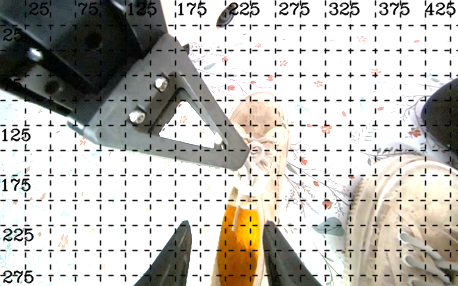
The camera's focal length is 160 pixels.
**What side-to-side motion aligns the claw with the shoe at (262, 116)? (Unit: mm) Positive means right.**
+45

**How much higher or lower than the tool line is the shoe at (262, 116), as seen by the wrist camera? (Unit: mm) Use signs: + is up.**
+20

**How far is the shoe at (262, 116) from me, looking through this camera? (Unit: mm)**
210

